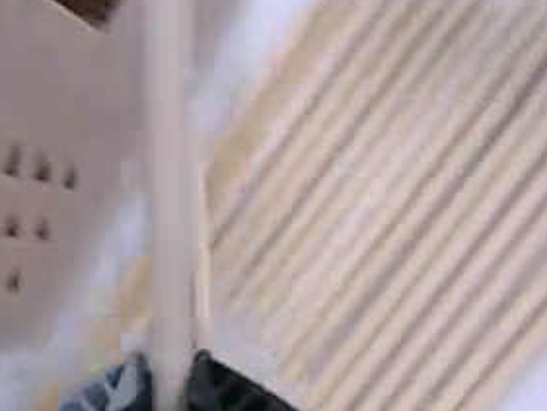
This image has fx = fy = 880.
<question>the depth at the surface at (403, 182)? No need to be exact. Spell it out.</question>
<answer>Ten inches.</answer>
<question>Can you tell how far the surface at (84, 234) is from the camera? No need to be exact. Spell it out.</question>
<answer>Ten inches.</answer>
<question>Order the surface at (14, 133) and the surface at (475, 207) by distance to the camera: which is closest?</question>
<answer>The surface at (14, 133).</answer>
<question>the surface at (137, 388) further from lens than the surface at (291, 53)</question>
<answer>No.</answer>
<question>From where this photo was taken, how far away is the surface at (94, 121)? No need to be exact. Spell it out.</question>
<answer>Nine inches.</answer>
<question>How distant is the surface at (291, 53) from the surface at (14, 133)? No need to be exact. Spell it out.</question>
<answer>Three inches.</answer>
